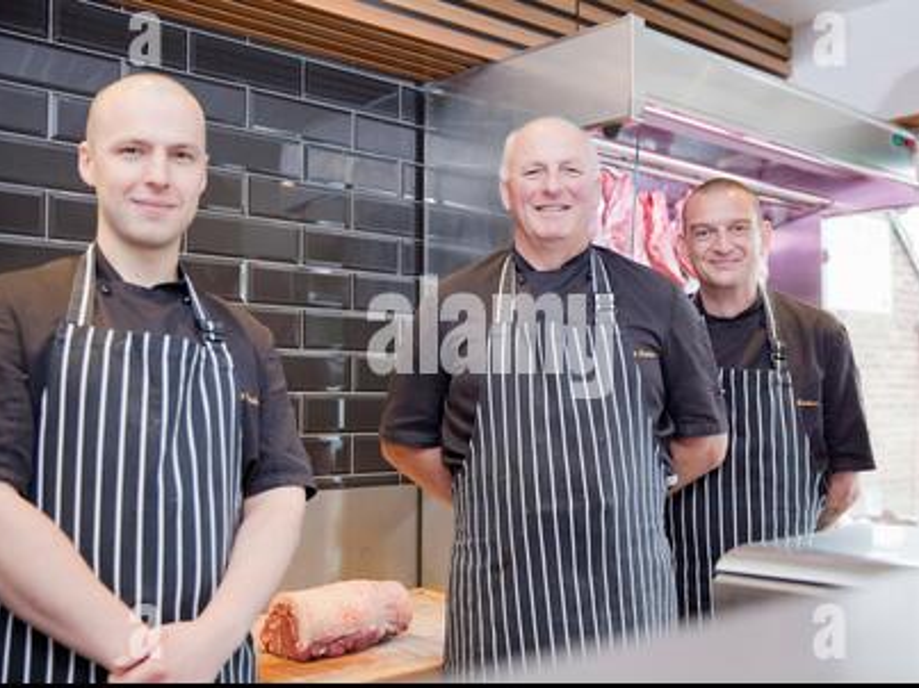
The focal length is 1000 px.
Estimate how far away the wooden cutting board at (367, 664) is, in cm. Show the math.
Edges: (259, 679), (444, 601)
Real size: about 38.7 cm
Size in pixels = sqrt((444 - 259)^2 + (679 - 601)^2) = 201 px
Distance from the camera = focal length * real size / size in pixels = 1000 * 38.7 / 201 = 192.5 cm
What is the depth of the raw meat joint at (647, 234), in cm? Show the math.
Edges: (604, 166), (685, 287)
Real size: about 39.4 cm
Size in pixels = sqrt((685 - 604)^2 + (287 - 166)^2) = 146 px
Distance from the camera = focal length * real size / size in pixels = 1000 * 39.4 / 146 = 269.9 cm
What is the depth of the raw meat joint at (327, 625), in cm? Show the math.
Edges: (258, 635), (412, 604)
Real size: about 30.8 cm
Size in pixels = sqrt((412 - 258)^2 + (635 - 604)^2) = 157 px
Distance from the camera = focal length * real size / size in pixels = 1000 * 30.8 / 157 = 196.2 cm
